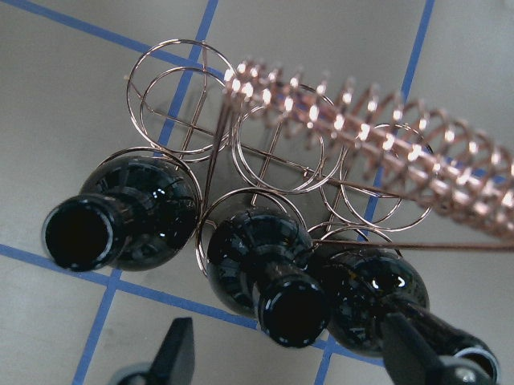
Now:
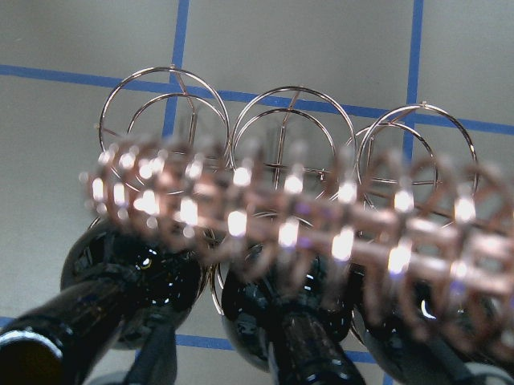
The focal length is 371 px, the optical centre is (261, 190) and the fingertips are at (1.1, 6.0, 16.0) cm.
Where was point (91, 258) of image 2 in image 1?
[107, 185]
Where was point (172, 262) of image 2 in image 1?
[176, 204]
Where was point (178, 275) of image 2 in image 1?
[179, 217]
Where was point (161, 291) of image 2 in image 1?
[163, 225]
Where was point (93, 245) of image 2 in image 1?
[108, 176]
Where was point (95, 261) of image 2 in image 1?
[111, 186]
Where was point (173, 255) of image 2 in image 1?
[179, 198]
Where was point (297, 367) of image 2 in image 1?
[275, 280]
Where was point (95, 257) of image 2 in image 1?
[110, 184]
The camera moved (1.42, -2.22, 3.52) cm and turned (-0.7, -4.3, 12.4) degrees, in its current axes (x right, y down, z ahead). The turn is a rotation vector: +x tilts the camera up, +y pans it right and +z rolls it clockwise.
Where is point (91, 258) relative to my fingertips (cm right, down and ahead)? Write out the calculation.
Match in image 1: (107, 185)
Lens distortion: small
Corrected for the turn = (107, 185) rotated by (0.7, 4.3, -12.4) degrees = (140, 210)
Disparity in x = 140 - 91 = 49 px
Pixels from centre = 140 - 261 = -121 px
Depth = (focal length * move right - pixels from centre * move ahead) / disparity = (371 * 1.42 - (-121) * 3.52) / 49 = (526.82 - (-425.92)) / 49 = 952.74 / 49 = 19.4 cm
Right of the camera = (x - centre x) * depth / focal length = (91 - 261) * 19.4 / 371 = -8.9 cm
Down from the camera = (y - centre y) * depth / focal length = (258 - 190) * 19.4 / 371 = 3.6 cm
Offset = (right, down, depth) - fingertips = (-8.9, 3.6, 19.4) - (1.1, 6.0, 16.0) = (-10.0, -2.4, 3.4) cm
Is that point where the fingertips would close? no
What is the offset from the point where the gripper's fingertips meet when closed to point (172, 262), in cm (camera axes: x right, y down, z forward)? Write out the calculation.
Match in image 1: (176, 204)
Lens distortion: small
Corrected for the turn = (176, 204) rotated by (0.7, 4.3, -12.4) degrees = (209, 214)
Disparity in y = 214 - 262 = -48 px
Pixels from centre = 214 - 190 = 24 px
Depth = (focal length * move down - pixels from centre * move ahead) / disparity = (371 * (-2.22) - 24 * 3.52) / (-48) = (-823.62 - 84.48) / (-48) = -908.1 / (-48) = 18.9 cm
Right of the camera = (x - centre x) * depth / focal length = (172 - 261) * 18.9 / 371 = -4.5 cm
Down from the camera = (y - centre y) * depth / focal length = (262 - 190) * 18.9 / 371 = 3.7 cm
Offset = (right, down, depth) - fingertips = (-4.5, 3.7, 18.9) - (1.1, 6.0, 16.0) = (-5.6, -2.3, 2.9) cm
Is that point where the fingertips would close? no
